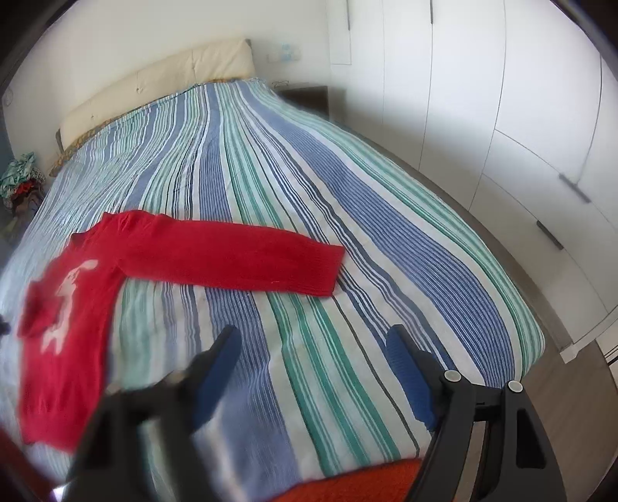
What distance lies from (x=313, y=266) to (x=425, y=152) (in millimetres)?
1224

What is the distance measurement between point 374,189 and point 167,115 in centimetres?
143.1

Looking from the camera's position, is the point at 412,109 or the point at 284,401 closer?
the point at 284,401

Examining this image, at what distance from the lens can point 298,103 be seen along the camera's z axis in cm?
140.0

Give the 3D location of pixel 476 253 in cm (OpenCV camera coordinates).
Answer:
(17.7, -1.2, 21.4)

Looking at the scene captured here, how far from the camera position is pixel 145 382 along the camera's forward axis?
0.604 ft

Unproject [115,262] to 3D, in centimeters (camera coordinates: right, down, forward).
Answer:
(-32.7, -0.4, 29.3)

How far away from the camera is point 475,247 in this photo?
0.221 meters

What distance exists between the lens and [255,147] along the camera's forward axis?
0.508 m

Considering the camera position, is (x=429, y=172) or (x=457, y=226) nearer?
(x=457, y=226)

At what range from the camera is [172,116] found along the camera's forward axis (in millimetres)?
1014

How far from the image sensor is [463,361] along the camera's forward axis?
150mm

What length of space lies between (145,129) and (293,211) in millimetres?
1387

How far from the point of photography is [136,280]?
0.284m

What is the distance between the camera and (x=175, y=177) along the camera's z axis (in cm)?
47.0

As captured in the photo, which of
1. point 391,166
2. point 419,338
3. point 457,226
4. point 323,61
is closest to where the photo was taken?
point 419,338

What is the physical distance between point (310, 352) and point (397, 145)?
4.894 ft
